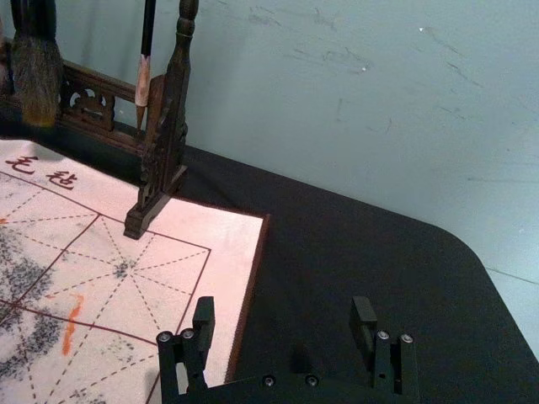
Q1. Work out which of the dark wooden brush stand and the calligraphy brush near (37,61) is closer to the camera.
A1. the calligraphy brush

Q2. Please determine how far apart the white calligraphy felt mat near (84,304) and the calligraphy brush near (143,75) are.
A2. roughly 166 mm

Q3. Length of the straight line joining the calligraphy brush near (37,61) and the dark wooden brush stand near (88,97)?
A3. roughly 43 mm

